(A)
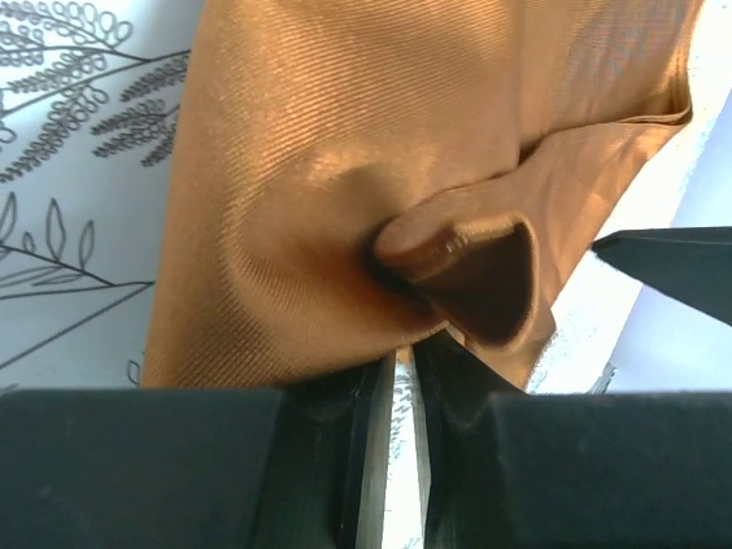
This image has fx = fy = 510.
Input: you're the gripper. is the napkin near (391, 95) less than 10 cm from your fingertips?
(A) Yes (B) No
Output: A
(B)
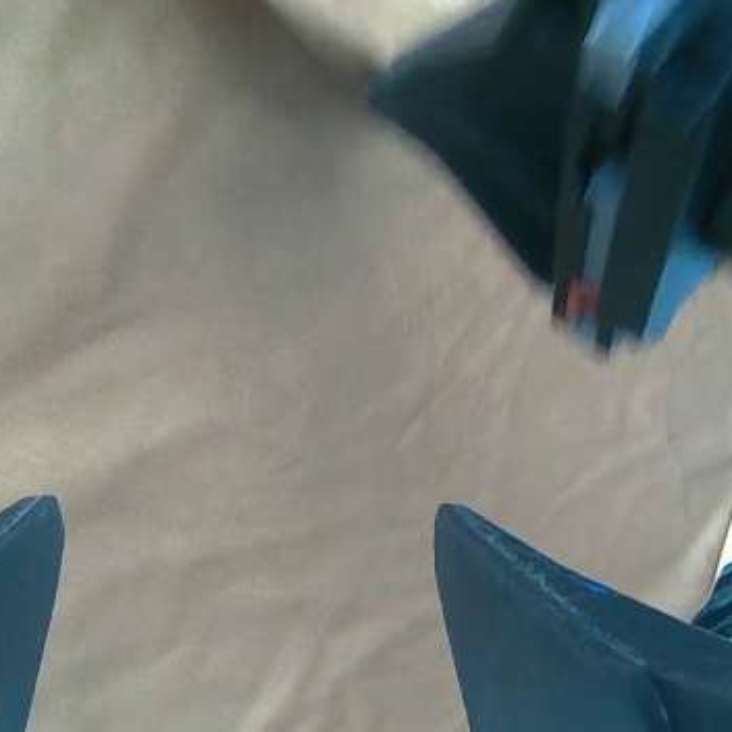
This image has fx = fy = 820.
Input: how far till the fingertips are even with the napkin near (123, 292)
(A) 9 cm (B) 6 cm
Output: A
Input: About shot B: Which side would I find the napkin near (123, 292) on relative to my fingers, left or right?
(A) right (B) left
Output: B
